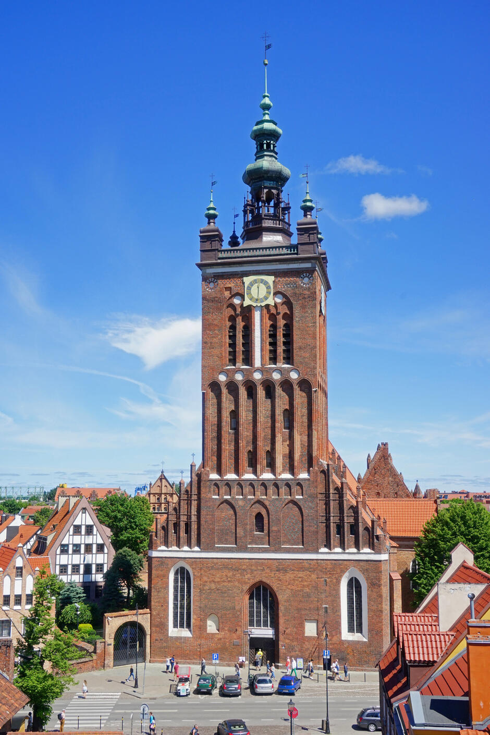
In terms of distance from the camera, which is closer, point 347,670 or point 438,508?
point 347,670

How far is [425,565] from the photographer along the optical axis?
50.4 metres

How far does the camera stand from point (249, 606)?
47500 mm

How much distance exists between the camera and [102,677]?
44.5 meters

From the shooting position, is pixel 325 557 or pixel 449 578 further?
pixel 325 557

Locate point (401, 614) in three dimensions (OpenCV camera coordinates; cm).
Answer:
(483, 764, 2242)

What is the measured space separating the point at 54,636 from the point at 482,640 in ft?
71.9

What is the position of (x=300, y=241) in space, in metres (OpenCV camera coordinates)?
(3.85, -8.75, 50.28)

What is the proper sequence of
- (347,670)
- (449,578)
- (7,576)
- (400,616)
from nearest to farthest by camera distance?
1. (400,616)
2. (449,578)
3. (347,670)
4. (7,576)

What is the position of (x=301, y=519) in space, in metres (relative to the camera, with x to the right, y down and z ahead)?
(3.70, 9.97, 47.50)

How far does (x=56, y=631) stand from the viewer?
30.8 m

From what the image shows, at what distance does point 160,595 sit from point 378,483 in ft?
92.0

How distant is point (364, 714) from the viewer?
108 feet

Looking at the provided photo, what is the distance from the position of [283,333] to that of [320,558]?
15.3m

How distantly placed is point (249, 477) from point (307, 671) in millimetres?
12587

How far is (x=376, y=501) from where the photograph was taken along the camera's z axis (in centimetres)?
6319

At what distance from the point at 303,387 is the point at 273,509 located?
8364 millimetres

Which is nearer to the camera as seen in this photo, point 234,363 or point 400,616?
point 400,616

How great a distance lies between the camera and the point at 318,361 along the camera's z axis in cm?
5097

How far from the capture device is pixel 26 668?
28594mm

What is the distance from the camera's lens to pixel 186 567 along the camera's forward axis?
159 ft

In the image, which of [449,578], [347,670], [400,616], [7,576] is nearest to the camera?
[400,616]

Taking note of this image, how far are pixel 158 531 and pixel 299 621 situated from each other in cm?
1114
